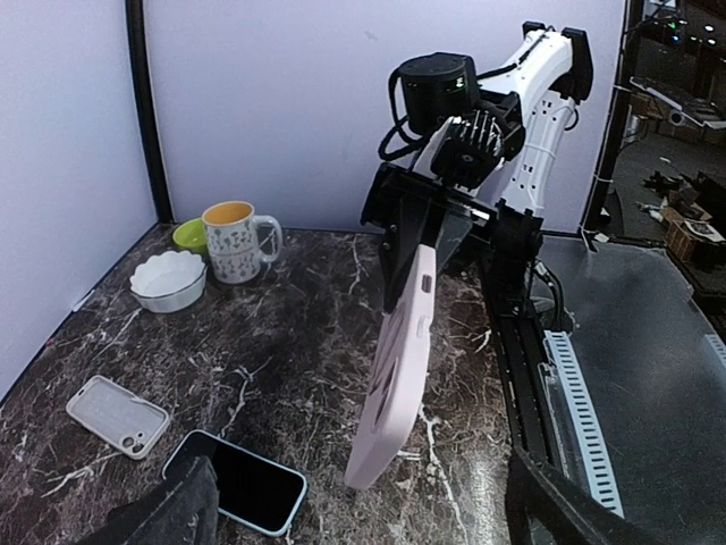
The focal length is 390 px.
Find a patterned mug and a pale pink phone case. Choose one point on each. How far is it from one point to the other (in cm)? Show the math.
Patterned mug: at (235, 237), depth ≈ 59.2 cm
Pale pink phone case: at (389, 413), depth ≈ 14.9 cm
Difference across the image ≈ 23.0 cm
Depth difference = 59.2 − 14.9 = 44.3 cm
Distance = √(difference across the image² + depth difference²) = √(23.0² + 44.3²) = 49.9 cm
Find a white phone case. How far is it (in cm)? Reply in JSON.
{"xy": [129, 422], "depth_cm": 40.2}
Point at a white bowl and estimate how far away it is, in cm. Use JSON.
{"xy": [167, 283], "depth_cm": 58.9}
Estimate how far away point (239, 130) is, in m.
0.776
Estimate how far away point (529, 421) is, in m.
0.422
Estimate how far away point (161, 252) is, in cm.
73.8
